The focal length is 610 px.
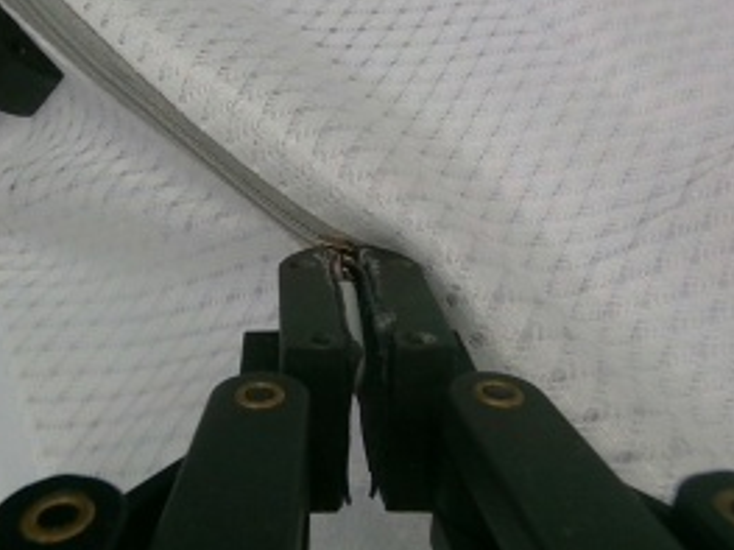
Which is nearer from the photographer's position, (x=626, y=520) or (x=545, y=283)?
(x=626, y=520)

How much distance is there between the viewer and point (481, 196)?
131 millimetres

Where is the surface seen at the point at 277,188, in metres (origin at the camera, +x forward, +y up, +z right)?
(0.113, 0.016, -0.017)

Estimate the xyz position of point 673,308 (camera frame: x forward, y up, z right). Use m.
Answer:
(0.128, -0.007, 0.061)

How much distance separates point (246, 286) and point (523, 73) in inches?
3.48

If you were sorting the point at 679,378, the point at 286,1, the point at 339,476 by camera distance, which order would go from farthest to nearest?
1. the point at 286,1
2. the point at 679,378
3. the point at 339,476

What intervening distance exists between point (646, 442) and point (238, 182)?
0.289 feet

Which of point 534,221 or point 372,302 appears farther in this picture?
point 534,221

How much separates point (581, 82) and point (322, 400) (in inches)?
4.59

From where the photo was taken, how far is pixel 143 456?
12.0cm

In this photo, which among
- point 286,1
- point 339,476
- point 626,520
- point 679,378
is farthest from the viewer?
point 286,1

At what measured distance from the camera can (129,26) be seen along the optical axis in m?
0.11

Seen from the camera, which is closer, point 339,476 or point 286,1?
point 339,476

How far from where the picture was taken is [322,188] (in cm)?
10.6

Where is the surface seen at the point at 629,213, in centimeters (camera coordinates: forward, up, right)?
(13.9, 1.3, 5.7)

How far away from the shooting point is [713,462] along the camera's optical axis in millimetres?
114

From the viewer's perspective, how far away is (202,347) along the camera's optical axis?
13.3 centimetres

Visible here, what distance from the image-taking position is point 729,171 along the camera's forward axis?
13.9 centimetres

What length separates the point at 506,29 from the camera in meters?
0.17

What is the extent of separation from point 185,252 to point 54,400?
4.6cm

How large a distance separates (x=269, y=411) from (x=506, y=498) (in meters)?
0.03

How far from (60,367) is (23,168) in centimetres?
6.2

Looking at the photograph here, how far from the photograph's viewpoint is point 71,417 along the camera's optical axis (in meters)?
0.13
